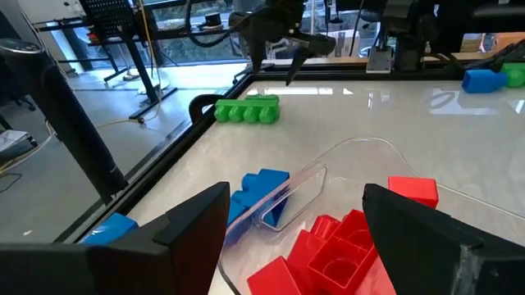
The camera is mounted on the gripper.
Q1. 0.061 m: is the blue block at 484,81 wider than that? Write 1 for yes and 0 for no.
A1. 0

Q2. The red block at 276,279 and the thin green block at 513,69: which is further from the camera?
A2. thin green block

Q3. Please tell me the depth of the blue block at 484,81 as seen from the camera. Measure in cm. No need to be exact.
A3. 46

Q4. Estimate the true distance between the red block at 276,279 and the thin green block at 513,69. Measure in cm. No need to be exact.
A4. 56

